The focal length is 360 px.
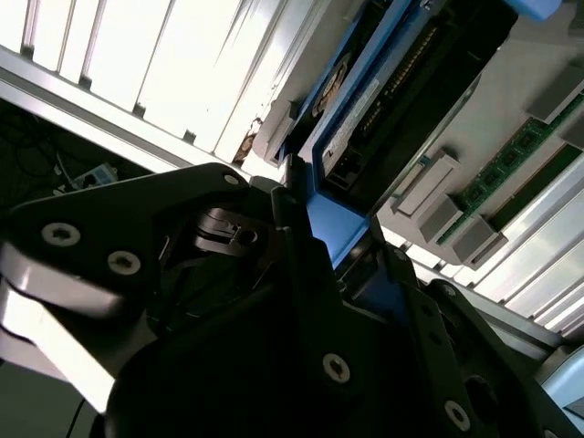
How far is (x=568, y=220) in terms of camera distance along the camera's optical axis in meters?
0.296

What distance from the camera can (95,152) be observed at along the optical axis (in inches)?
45.65

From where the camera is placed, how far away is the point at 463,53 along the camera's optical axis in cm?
10.8

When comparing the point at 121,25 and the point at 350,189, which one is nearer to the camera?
the point at 350,189

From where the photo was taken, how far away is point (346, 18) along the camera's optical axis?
22.2 centimetres

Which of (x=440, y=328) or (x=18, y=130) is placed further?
(x=18, y=130)

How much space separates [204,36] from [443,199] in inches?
8.18

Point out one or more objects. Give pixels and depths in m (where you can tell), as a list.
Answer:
- disk (365,109)
- green memory stick (511,155): 0.248 m
- tray (429,192): 0.269 m

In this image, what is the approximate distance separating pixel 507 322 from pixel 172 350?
1.273 ft

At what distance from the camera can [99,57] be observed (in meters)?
0.244

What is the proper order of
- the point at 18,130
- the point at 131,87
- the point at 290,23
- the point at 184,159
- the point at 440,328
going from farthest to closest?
the point at 18,130 > the point at 184,159 > the point at 131,87 > the point at 290,23 > the point at 440,328

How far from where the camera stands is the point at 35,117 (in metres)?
1.104

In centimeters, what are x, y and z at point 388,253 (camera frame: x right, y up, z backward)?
(3.3, -1.2, -12.3)

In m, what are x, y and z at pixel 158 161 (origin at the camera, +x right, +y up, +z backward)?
(-0.103, 0.044, -0.280)

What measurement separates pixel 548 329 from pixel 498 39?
0.363 meters

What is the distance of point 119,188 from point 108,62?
0.681ft

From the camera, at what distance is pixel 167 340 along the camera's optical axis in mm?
64

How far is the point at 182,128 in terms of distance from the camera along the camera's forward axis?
10.54 inches
